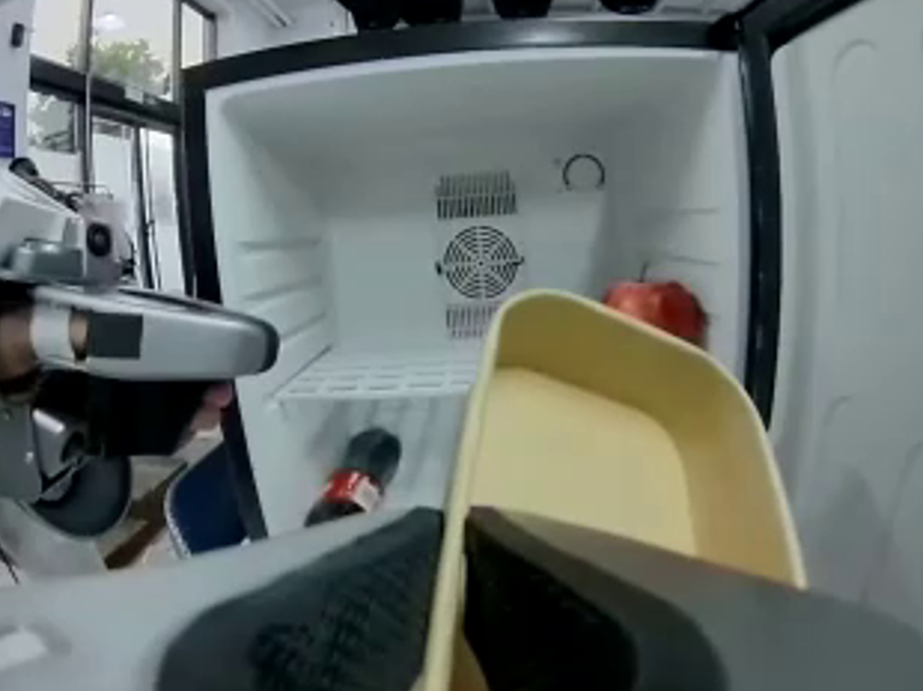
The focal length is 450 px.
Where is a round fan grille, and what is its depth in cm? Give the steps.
Location: (483, 260)
Edge pixels: (454, 288), (507, 235)
Size in the image = sqrt((507 - 454)^2 + (288 - 235)^2) = 75 px
Actual size ≈ 8.4 cm
Depth = focal length * actual size / size in the image = 450 * 8.4 / 75 = 50.4 cm
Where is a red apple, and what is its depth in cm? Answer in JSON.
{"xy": [668, 308], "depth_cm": 32.6}
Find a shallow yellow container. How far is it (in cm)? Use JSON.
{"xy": [602, 424], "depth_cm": 16.3}
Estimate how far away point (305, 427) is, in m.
0.406
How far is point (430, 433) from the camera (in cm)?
53.7
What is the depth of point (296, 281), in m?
0.420
